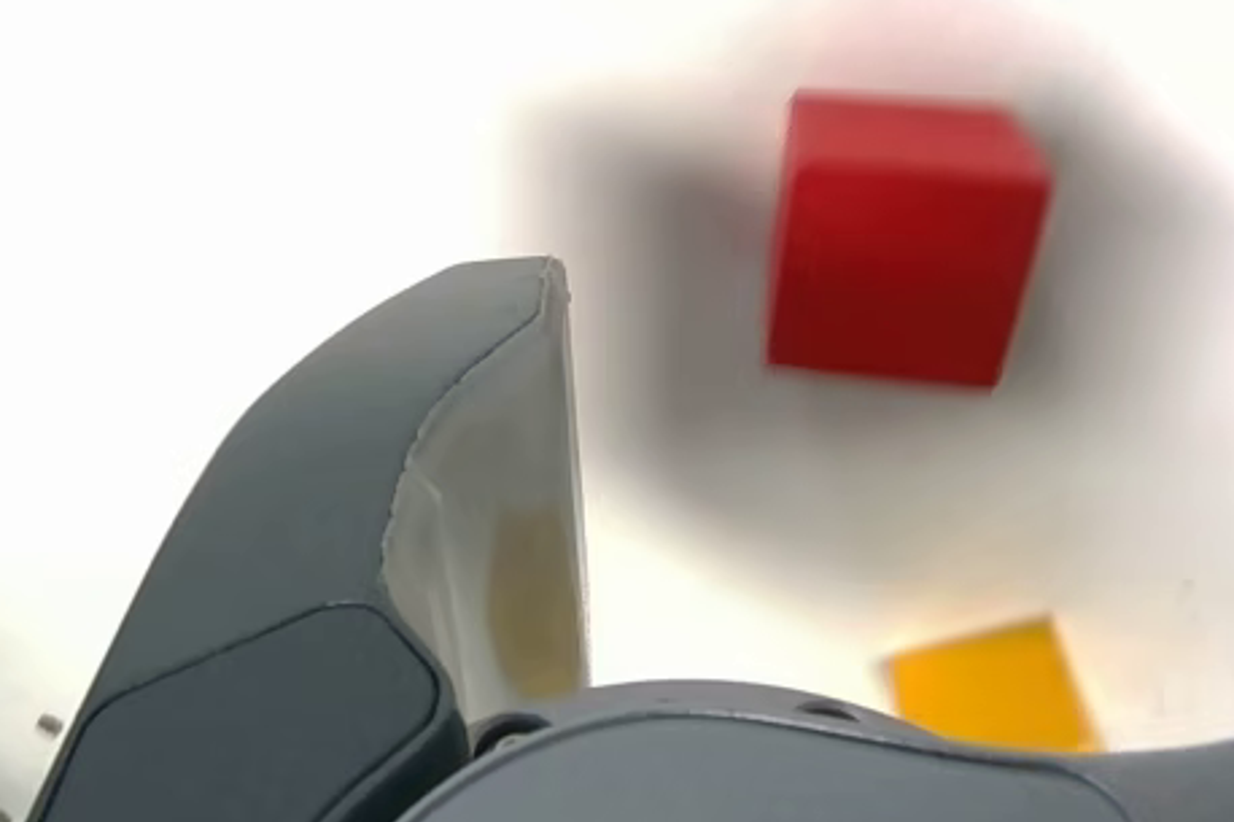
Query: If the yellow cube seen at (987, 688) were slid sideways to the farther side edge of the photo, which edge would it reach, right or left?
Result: left
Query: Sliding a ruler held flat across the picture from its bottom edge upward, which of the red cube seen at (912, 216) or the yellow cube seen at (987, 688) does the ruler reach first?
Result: the yellow cube
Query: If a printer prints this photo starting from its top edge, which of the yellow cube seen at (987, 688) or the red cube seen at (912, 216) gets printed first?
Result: the red cube
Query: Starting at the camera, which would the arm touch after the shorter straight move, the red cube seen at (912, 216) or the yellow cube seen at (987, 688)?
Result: the red cube
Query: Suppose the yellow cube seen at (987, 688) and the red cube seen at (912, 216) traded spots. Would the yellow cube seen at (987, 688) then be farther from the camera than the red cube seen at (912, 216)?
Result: no
